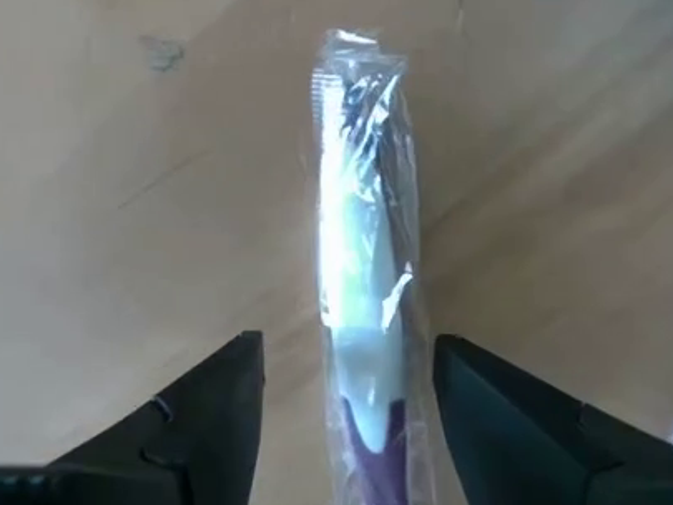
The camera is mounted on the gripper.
> Horizontal and vertical move so the jaws point at the wrapped white-and-purple toothbrush @ (358, 301)? (in cm)
Right by 0.0 centimetres, up by 1.7 centimetres.
